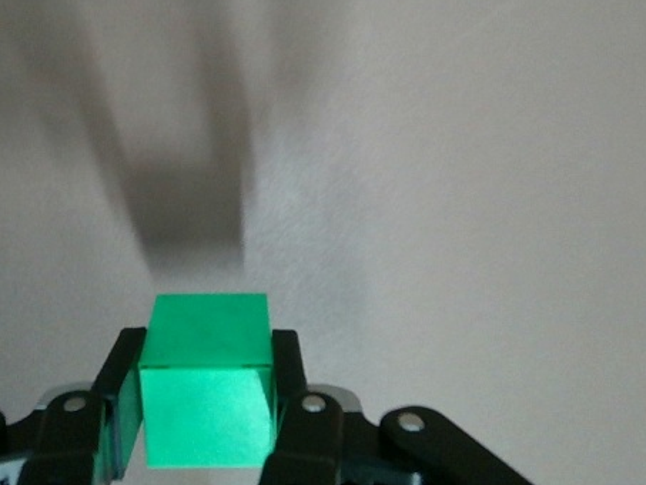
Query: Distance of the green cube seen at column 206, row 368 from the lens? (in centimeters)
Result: Approximately 13.6 cm.
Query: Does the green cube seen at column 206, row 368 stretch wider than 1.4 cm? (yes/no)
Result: Yes.
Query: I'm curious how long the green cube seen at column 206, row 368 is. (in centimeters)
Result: Approximately 4.6 cm.
